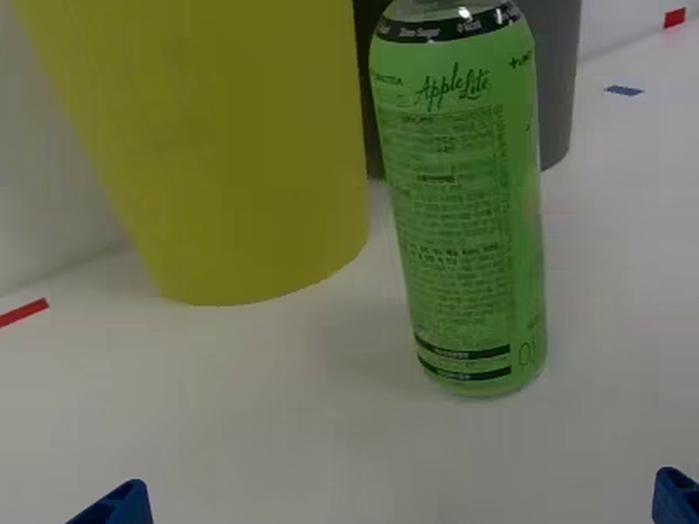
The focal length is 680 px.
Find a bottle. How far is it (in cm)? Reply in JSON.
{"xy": [454, 83], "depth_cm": 23.8}
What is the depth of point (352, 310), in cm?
39.8
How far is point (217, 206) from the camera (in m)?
0.382
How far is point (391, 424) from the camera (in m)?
0.307
